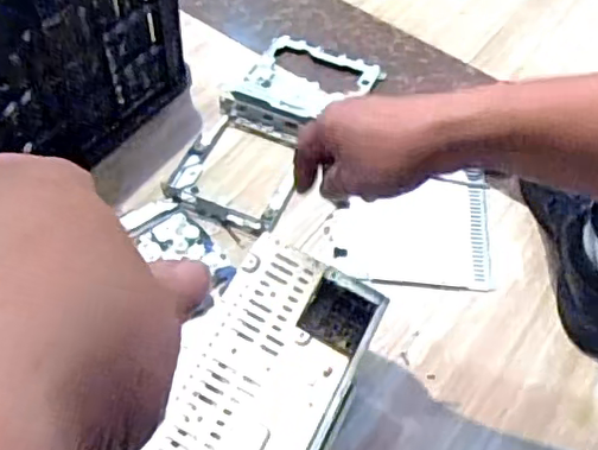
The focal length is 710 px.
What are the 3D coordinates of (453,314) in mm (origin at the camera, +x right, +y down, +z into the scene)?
(154, 88, 707)

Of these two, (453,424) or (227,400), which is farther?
(453,424)

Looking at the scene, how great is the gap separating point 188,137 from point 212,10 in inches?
8.87

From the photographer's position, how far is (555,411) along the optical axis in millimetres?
656

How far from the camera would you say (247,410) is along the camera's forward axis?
0.45m

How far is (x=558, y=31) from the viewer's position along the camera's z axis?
937mm

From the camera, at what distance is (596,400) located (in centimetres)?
66.3

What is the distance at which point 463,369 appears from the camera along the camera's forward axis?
2.220ft

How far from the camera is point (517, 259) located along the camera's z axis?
0.74 m

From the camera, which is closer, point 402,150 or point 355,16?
point 402,150

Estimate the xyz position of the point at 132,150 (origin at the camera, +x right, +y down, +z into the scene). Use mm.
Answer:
(-188, -84, 799)

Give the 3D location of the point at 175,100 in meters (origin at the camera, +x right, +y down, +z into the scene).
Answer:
(-0.150, -0.151, 0.856)

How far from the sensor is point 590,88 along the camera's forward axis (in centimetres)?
37.6

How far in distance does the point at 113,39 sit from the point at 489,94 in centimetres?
45.5

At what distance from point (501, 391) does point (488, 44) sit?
469mm

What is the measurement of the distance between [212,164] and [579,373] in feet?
1.43

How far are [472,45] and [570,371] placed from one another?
44.5cm

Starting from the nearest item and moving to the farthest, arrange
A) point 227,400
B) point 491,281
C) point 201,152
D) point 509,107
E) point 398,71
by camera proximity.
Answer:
point 509,107, point 227,400, point 491,281, point 201,152, point 398,71

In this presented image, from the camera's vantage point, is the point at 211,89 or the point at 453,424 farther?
the point at 211,89

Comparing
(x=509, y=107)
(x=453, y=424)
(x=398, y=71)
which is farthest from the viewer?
(x=398, y=71)

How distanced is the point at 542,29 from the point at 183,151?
501 millimetres

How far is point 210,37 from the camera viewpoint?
0.92m

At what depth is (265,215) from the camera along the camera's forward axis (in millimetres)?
749
